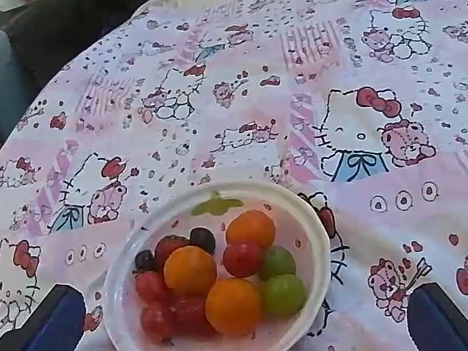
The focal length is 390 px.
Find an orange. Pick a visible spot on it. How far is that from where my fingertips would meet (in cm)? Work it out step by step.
Where the fingertips would meet: pixel (248, 284), depth ≈ 12.9 cm
Orange: pixel (234, 302), depth ≈ 27.3 cm
Ahead = object depth − fingertip depth = 27.3 − 12.9 = 14.4 cm
Right of the fingertips ≈ -0.9 cm
Down from the fingertips ≈ 5.5 cm
Distance = √(ahead² + right² + down²) = √(14.4² + (-0.9)² + 5.5²) = 15.4 cm
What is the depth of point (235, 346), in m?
0.279
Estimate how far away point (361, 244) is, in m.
0.293
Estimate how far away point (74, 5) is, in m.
0.863
